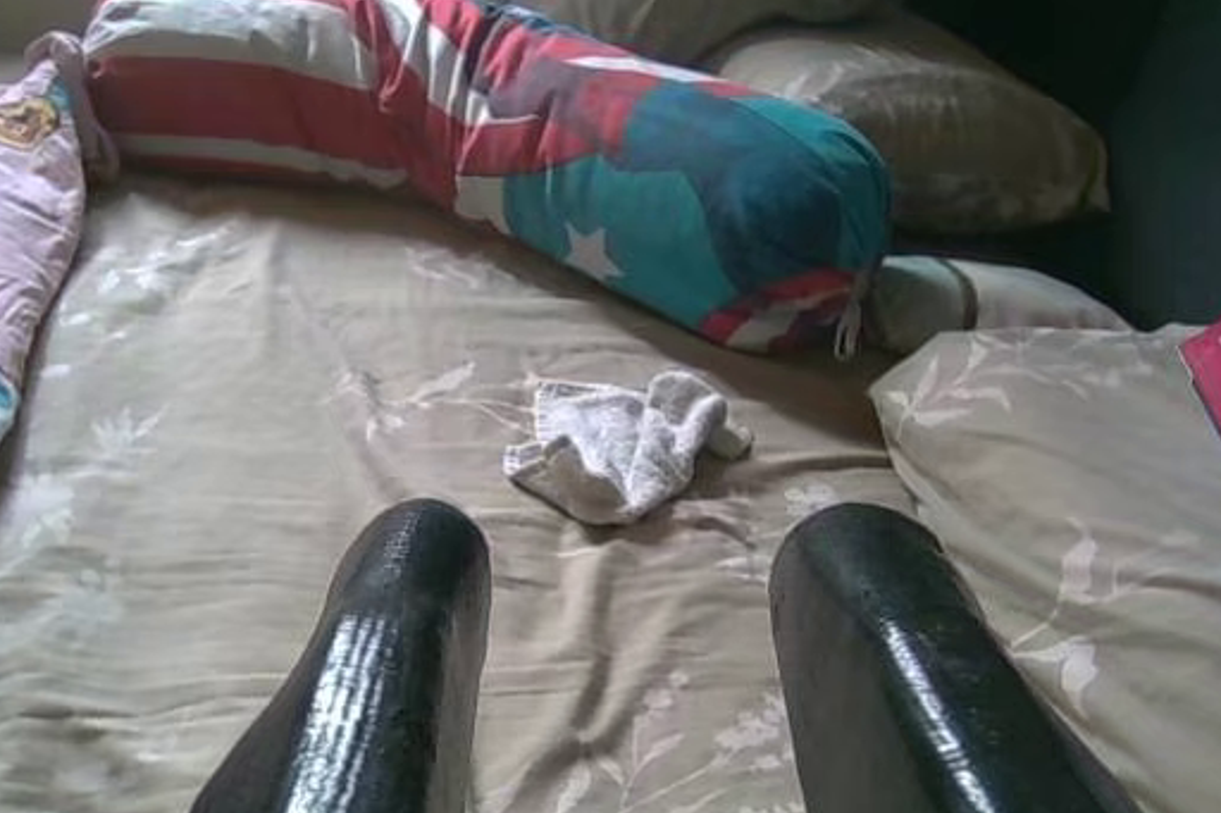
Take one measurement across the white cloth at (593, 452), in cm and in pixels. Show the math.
Actual size ≈ 19.6 cm
Opposite edges: (503, 461), (752, 438)
Size in pixels = √((752 − 503)² + (461 − 438)²) = 250 px
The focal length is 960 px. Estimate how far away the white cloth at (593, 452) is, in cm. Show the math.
Depth = focal length × actual size ÷ size in pixels = 960 × 19.6 ÷ 250 = 75.3 cm
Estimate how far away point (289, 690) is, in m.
0.070
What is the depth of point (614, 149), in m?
0.799
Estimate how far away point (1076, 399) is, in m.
0.650
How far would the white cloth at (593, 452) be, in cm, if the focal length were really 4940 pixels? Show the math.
Depth = focal length × actual size ÷ size in pixels = 4940 × 19.6 ÷ 250 = 387.3 cm
